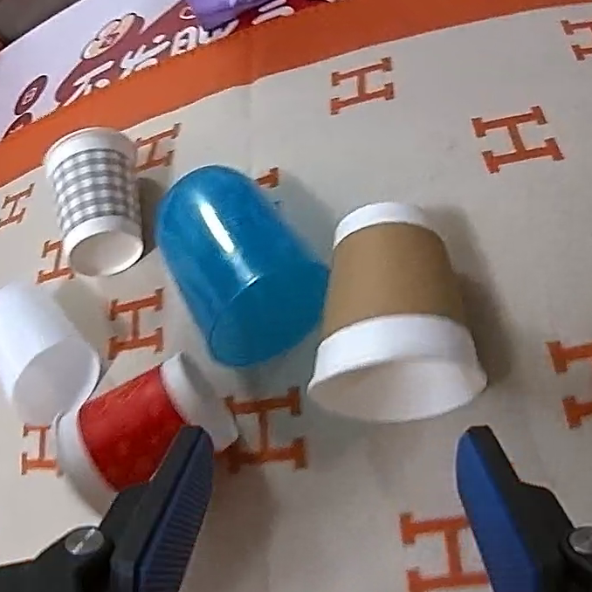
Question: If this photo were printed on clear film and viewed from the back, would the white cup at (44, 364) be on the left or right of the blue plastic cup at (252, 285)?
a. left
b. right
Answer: b

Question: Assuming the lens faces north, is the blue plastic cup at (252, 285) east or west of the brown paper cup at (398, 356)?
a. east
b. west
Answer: b

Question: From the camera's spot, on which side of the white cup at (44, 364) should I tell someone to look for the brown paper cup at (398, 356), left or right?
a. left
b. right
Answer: b

